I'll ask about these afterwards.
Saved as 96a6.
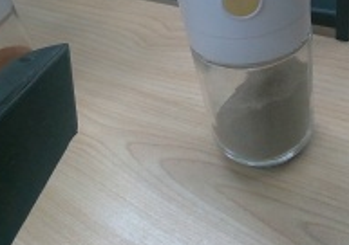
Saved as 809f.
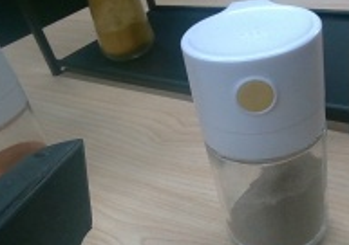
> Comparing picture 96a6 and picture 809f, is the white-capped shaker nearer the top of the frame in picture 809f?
no
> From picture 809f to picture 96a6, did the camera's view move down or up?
down
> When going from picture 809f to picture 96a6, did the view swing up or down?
down
